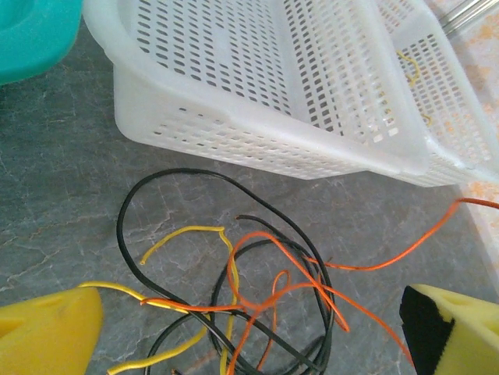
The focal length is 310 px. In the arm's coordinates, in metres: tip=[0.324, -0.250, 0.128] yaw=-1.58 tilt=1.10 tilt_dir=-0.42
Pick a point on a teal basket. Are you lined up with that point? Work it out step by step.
Teal basket: at (39, 29)
Spot straight below the gripper: (129, 327)
Offset right in the image ≈ -0.075 m
Offset up in the image ≈ 0.069 m
Image right, in the arm's axes = (cos(yaw), sin(yaw)) = (cos(-1.58), sin(-1.58)) = (-0.009, -1.000)
Image up, in the arm's axes = (-sin(yaw), cos(yaw)) = (1.000, -0.009)
Move = offset right × image right + offset up × image up = -0.075 × (-0.009, -1.000) + 0.069 × (1.000, -0.009) = (0.070, 0.074) m
Goal = tip + move = (0.324, -0.250) + (0.070, 0.074) = (0.394, -0.176) m
Length of the move = √(0.070² + 0.074²) = 0.102 m
Lined up (within 0.02 m)? 0.102 ≥ 0.02, so no
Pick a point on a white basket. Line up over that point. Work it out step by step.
White basket: at (291, 87)
Spot straight below the gripper: (129, 327)
Offset right in the image ≈ 0.135 m
Offset up in the image ≈ 0.259 m
Image right, in the arm's axes = (cos(yaw), sin(yaw)) = (cos(-1.58), sin(-1.58)) = (-0.009, -1.000)
Image up, in the arm's axes = (-sin(yaw), cos(yaw)) = (1.000, -0.009)
Move = offset right × image right + offset up × image up = 0.135 × (-0.009, -1.000) + 0.259 × (1.000, -0.009) = (0.258, -0.137) m
Goal = tip + move = (0.324, -0.250) + (0.258, -0.137) = (0.582, -0.387) m
Length of the move = √(0.258² + (-0.137)²) = 0.292 m
Lined up before moving (within 0.02 m)? 0.292 ≥ 0.02, so no
